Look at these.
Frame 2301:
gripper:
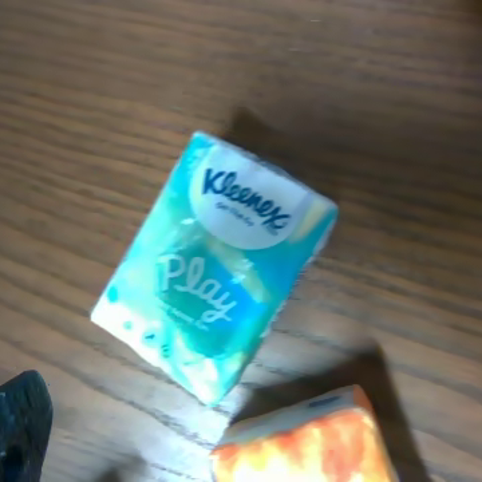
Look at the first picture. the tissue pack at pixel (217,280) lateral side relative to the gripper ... Left
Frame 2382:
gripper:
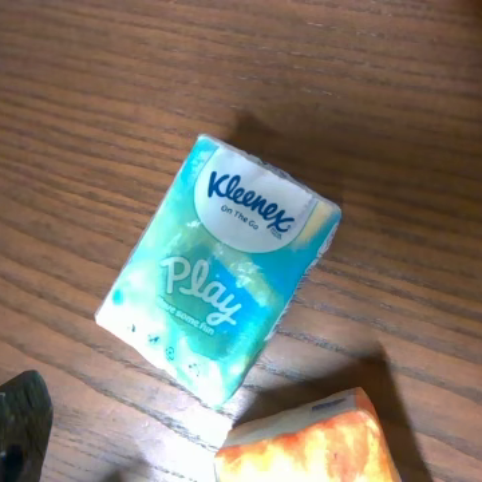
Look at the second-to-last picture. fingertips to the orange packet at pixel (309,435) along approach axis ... 2.1 centimetres
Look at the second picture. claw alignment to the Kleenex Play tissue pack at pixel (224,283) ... 1.1 centimetres left, 0.3 centimetres up
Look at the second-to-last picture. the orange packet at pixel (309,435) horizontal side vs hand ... Right
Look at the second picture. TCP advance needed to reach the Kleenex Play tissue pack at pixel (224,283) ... 4.4 centimetres
